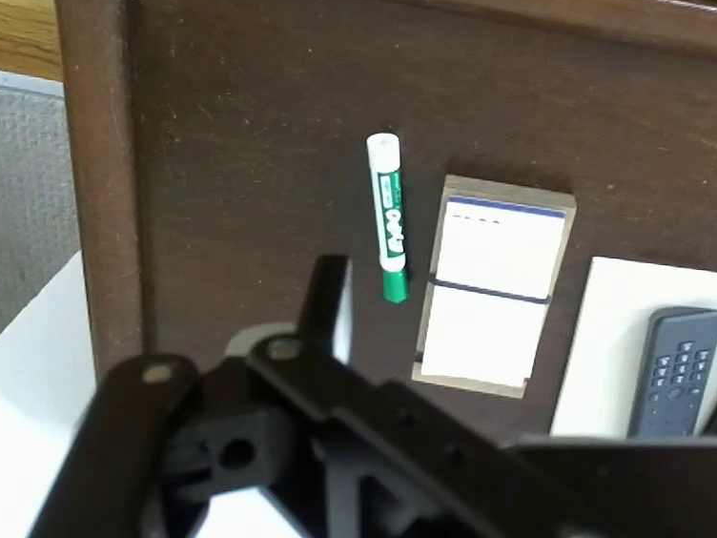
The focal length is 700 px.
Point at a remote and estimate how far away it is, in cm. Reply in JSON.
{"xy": [678, 377], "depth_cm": 45.3}
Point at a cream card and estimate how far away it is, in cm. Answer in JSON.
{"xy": [608, 348], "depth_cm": 47.5}
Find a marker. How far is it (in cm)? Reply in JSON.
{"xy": [388, 217], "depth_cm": 43.9}
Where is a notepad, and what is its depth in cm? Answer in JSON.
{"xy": [499, 252], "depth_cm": 43.2}
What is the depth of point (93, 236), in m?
0.461
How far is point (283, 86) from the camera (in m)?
0.419
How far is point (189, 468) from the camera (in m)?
0.110
